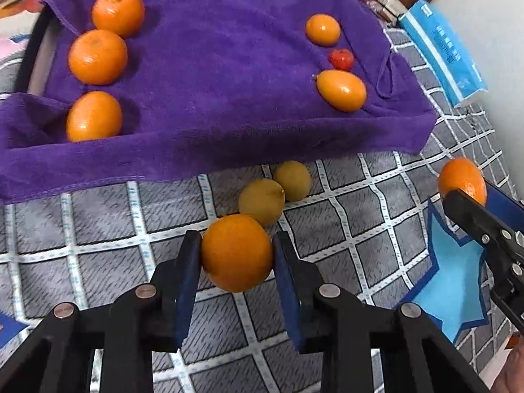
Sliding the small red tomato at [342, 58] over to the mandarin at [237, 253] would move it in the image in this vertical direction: down.
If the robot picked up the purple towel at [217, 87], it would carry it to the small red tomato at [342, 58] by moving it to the right in the frame.
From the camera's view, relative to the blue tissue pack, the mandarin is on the left.
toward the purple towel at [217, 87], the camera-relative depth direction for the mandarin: farther
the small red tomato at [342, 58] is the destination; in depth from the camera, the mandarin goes farther
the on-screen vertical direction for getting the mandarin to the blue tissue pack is up
